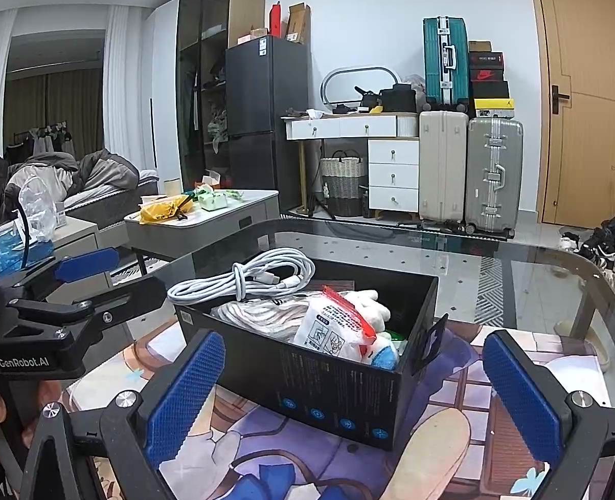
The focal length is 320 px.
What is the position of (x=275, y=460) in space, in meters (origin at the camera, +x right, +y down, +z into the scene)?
(-0.026, 0.136, 0.170)

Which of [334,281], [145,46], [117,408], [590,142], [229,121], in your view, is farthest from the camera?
[145,46]

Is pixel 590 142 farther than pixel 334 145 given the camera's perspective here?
No

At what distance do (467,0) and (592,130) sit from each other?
4.432ft

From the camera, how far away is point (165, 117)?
291.0 centimetres

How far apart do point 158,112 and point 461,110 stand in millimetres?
3008

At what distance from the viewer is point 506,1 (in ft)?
4.568

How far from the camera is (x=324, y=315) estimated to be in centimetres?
19.8

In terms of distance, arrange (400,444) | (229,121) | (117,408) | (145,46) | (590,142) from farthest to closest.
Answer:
(145,46) > (229,121) > (590,142) > (400,444) > (117,408)

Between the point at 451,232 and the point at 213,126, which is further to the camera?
the point at 213,126

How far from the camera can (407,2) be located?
5.890 feet

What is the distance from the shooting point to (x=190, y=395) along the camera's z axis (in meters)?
0.083

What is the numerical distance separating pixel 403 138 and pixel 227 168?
5.186ft

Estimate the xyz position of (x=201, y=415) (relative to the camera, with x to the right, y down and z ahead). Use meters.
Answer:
(-0.086, 0.125, 0.208)

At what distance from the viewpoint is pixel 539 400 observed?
0.188 ft

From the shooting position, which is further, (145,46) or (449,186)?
(145,46)

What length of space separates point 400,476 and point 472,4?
2656 millimetres

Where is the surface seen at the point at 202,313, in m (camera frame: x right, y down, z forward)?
(-0.076, 0.045, 0.213)

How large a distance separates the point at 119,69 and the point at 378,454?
13.016ft

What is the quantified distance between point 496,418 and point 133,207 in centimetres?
202.6

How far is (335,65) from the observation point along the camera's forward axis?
2285 mm

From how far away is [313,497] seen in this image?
142 millimetres

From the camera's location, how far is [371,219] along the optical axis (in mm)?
2148
